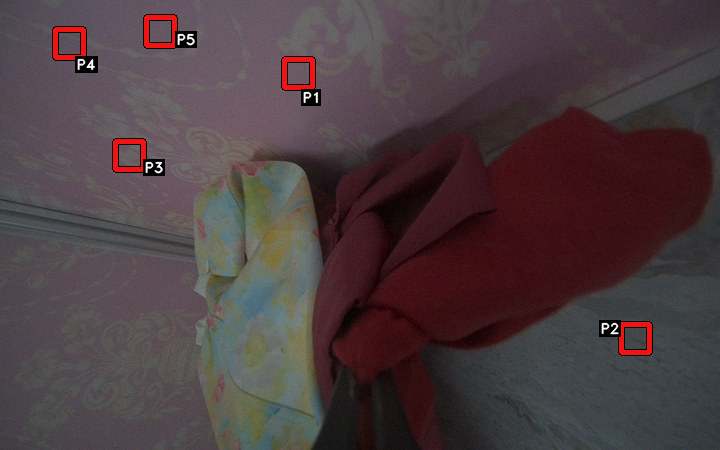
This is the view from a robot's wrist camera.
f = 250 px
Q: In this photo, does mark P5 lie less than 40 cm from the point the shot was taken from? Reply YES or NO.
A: YES.
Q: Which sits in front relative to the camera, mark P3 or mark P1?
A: Mark P1.
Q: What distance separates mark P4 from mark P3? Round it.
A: 14 cm.
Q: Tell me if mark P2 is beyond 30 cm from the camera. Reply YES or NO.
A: NO.
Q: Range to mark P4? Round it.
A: 18 cm.
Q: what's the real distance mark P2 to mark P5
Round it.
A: 38 cm.
